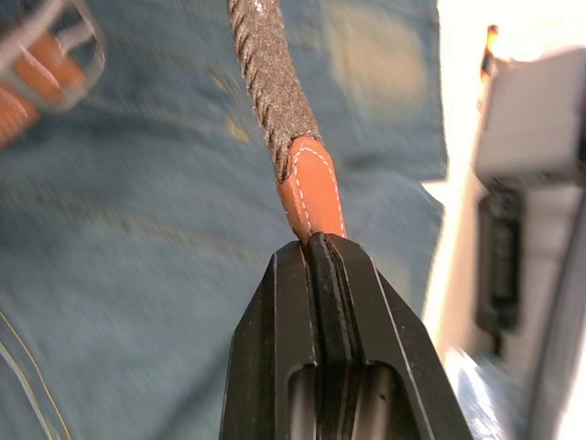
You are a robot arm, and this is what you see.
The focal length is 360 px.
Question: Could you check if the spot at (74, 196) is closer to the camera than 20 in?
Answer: Yes.

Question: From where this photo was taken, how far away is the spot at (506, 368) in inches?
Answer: Around 17.2 in.

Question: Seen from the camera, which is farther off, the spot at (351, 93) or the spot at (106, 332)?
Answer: The spot at (351, 93).

